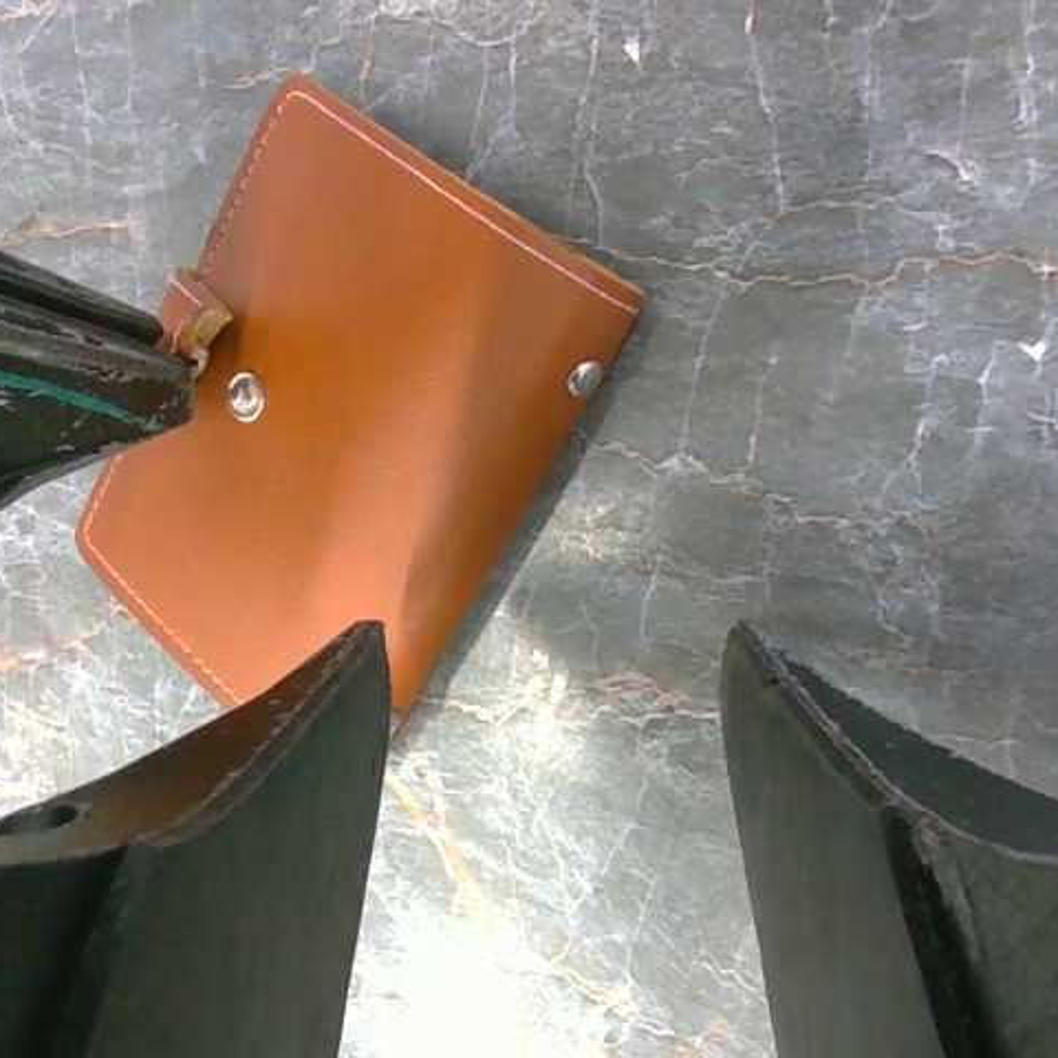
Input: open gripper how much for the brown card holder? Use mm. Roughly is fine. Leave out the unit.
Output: 68
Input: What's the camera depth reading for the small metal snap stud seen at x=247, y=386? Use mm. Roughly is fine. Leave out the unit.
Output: 173
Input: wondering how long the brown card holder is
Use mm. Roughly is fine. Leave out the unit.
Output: 105
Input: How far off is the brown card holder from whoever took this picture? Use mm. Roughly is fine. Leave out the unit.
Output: 172
